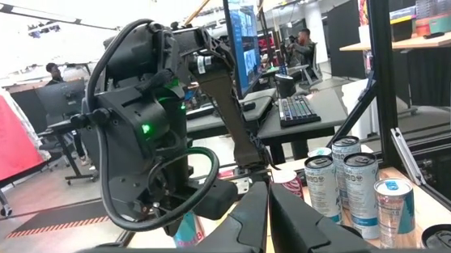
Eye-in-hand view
Q: Suppose the robot is aiming for the dark lid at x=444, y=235 but is positioned above the red can at x=285, y=177 by mistake. To fix this, should it move left or right? Return JSON.
A: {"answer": "right"}
Q: From the camera's view, which side of the red can at x=285, y=177 should I push, right or left, to slide it away from the dark lid? Return JSON.
A: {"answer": "right"}
Q: By the rule that equal-sized things look smaller with distance, which of two equal-sized objects at these positions would seem smallest, the dark lid or the red can at x=285, y=177? Return JSON.
A: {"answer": "the red can"}
Q: Of the statements the red can at x=285, y=177 is nearer or the dark lid is nearer, regarding closeness to the lens, which one holds? Return JSON.
A: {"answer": "the dark lid is nearer"}
